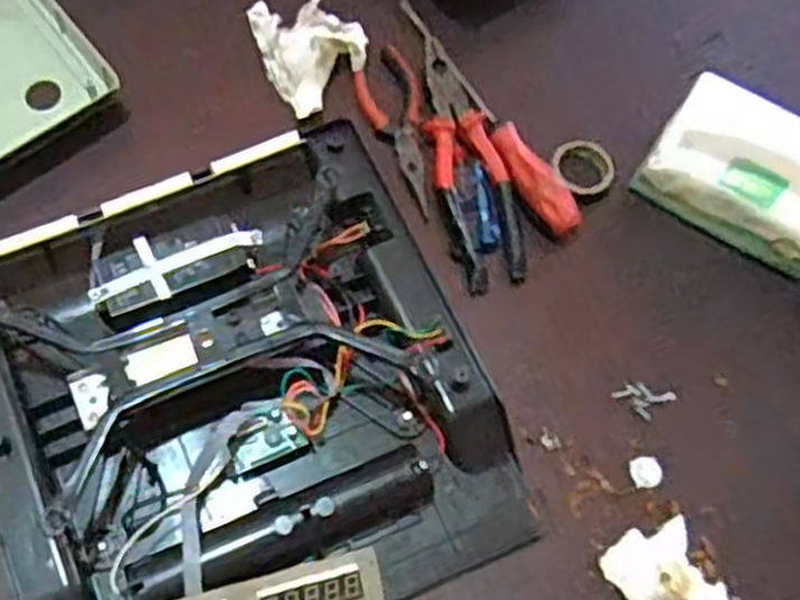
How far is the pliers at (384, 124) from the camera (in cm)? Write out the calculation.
Opposite edges: (393, 48), (423, 219)
Physical span parallel to the image plane ≈ 13.8 cm
Apparent span = √((423 − 393)² + (219 − 48)²) = 174 px
Focal length ≈ 890 px
Distance from the camera = focal length × physical span / apparent span = 890 × 13.8 / 174 = 70.6 cm
